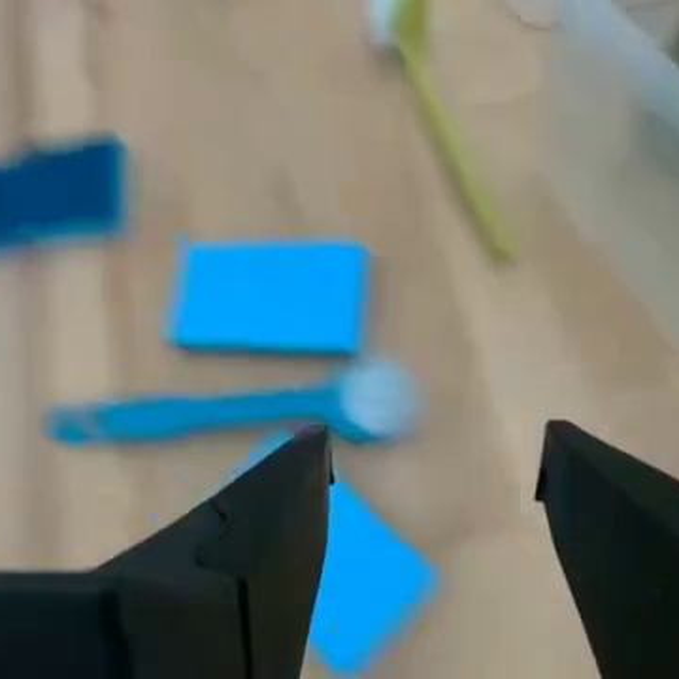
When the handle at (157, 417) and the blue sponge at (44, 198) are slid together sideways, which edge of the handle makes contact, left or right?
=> left
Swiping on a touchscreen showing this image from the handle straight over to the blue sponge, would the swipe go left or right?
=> left
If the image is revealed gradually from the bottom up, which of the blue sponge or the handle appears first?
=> the handle
